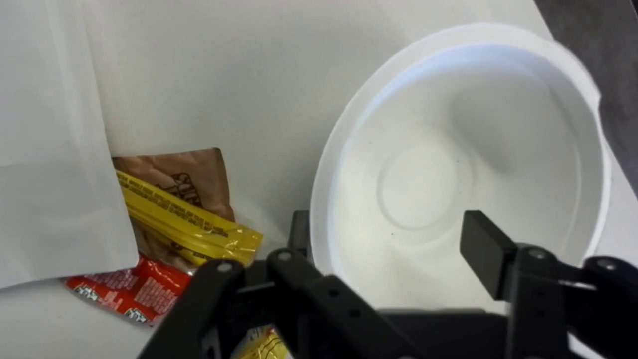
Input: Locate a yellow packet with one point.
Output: (189,218)
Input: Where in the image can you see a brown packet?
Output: (209,172)
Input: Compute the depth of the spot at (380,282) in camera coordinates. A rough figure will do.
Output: 21 centimeters
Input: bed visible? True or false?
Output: false
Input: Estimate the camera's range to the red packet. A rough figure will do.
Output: 17 centimeters
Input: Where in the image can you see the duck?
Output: I can't see the duck here.
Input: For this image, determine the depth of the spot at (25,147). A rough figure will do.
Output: 15 centimeters
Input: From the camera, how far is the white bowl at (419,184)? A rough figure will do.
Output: 21 centimeters
